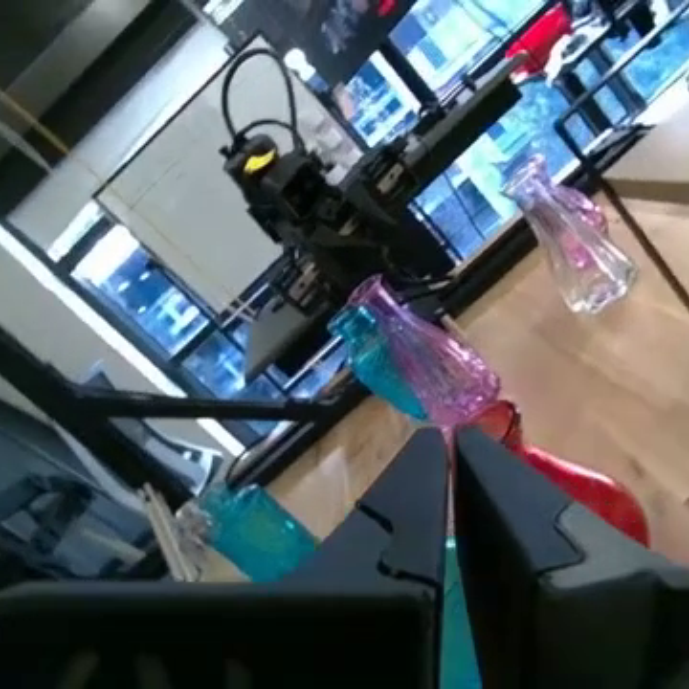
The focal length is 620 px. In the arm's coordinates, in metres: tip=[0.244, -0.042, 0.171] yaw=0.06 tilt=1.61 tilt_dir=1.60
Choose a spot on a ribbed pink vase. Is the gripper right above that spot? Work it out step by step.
Ribbed pink vase: at (448, 376)
Where the gripper would land: below the picture
Offset right in the picture ≈ -0.061 m
Offset up in the picture ≈ 0.400 m
Picture right, in the arm's axes = (cos(yaw), sin(yaw)) = (cos(0.06), sin(0.06)) = (0.998, 0.060)
Picture up, in the arm's axes = (-sin(yaw), cos(yaw)) = (-0.060, 0.998)
Move = offset right * picture right + offset up * picture up = -0.061 * (0.998, 0.060) + 0.400 * (-0.060, 0.998) = (-0.085, 0.396) m
Goal = tip + move = (0.244, -0.042) + (-0.085, 0.396) = (0.159, 0.354) m
Distance to move = sqrt((-0.085)^2 + 0.396^2) = 0.405 m
Lined up (within 0.02 m)? 0.405 >= 0.02, so no
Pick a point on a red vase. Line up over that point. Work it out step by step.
Red vase: at (590, 487)
Where the gripper would land: below the picture
Offset right in the picture ≈ -0.004 m
Offset up in the picture ≈ 0.166 m
Picture right, in the arm's axes = (cos(yaw), sin(yaw)) = (cos(0.06), sin(0.06)) = (0.998, 0.060)
Picture up, in the arm's axes = (-sin(yaw), cos(yaw)) = (-0.060, 0.998)
Move = offset right * picture right + offset up * picture up = -0.004 * (0.998, 0.060) + 0.166 * (-0.060, 0.998) = (-0.014, 0.165) m
Goal = tip + move = (0.244, -0.042) + (-0.014, 0.165) = (0.230, 0.123) m
Distance to move = sqrt((-0.014)^2 + 0.165^2) = 0.166 m
Lined up already (within 0.02 m)? 0.166 >= 0.02, so no
